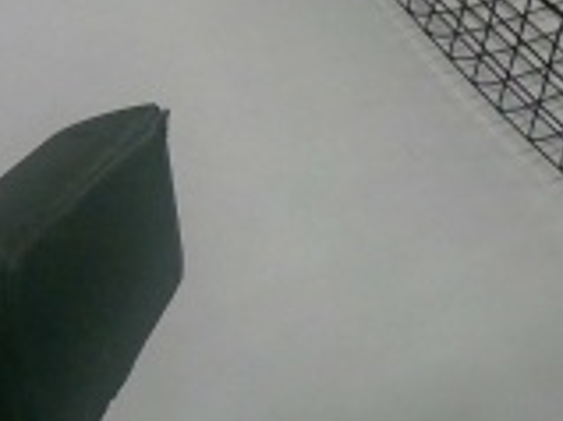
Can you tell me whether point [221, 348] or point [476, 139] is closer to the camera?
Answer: Point [221, 348]
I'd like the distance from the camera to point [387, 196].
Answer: 20.3 cm
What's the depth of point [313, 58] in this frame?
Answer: 24.5 cm
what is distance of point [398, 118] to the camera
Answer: 22.3 cm
